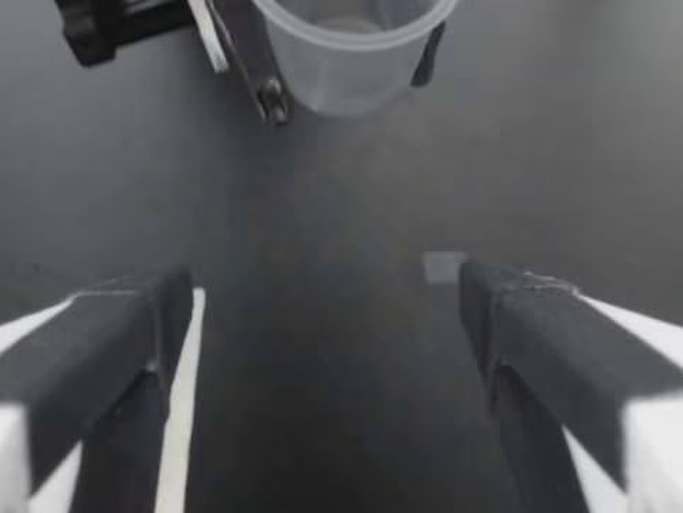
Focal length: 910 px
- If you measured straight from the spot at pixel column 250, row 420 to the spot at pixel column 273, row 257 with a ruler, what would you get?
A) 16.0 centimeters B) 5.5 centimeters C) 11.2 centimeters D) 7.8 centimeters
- D
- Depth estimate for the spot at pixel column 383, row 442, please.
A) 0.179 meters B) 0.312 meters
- B
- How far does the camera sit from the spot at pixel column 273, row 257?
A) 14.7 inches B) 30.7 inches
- A
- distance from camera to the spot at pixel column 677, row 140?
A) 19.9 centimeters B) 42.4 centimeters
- B
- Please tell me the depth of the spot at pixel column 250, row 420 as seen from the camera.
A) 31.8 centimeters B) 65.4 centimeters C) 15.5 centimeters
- A
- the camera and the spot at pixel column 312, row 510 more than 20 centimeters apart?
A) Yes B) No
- A
